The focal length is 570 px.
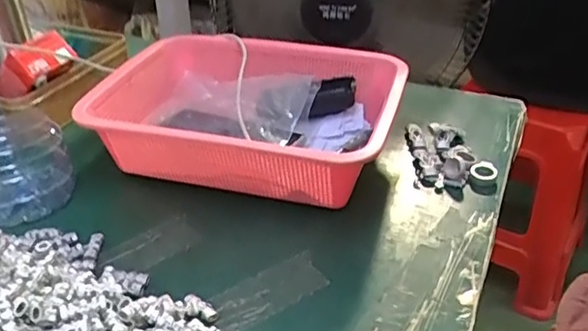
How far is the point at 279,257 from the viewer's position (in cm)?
48.5

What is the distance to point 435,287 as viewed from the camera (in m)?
0.456

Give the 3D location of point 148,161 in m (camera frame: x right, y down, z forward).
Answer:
(-0.141, -0.004, 0.550)

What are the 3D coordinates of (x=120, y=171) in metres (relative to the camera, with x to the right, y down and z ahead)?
(-0.176, 0.006, 0.576)

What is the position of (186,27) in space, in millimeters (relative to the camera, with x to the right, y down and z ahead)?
(-135, -173, 713)

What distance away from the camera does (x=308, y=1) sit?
0.725m

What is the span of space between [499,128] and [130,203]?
41.4 centimetres

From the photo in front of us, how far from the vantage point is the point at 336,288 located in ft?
1.499

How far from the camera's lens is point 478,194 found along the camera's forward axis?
1.803 feet

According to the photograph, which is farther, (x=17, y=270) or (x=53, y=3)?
(x=53, y=3)

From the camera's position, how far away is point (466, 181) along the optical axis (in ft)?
1.837

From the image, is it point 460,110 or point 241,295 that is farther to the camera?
point 460,110

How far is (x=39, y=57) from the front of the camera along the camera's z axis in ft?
1.989

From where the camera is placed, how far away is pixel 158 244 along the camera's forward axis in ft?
1.628

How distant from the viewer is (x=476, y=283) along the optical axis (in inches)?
17.94

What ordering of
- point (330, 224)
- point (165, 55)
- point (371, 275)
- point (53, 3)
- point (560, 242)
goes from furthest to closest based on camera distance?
point (53, 3), point (560, 242), point (165, 55), point (330, 224), point (371, 275)

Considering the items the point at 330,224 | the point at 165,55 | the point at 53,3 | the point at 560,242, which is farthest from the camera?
the point at 53,3

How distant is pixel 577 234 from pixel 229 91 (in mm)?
1052

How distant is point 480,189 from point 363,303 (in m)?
0.188

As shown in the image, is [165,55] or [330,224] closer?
[330,224]

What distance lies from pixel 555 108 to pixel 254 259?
945mm

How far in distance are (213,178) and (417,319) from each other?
0.229m

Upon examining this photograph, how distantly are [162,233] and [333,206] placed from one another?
0.516ft
